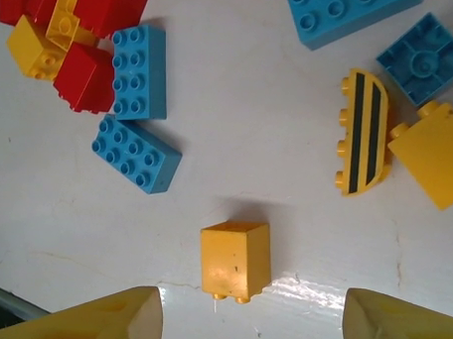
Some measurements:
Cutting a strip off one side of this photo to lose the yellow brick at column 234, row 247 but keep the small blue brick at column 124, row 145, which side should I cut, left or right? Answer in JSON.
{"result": "right"}
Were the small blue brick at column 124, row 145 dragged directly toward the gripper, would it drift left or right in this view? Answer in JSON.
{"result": "right"}
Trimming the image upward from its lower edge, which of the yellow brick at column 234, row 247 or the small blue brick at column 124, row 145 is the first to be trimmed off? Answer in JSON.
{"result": "the yellow brick"}
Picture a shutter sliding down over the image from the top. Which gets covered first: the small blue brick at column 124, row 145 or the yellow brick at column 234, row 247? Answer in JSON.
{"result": "the small blue brick"}
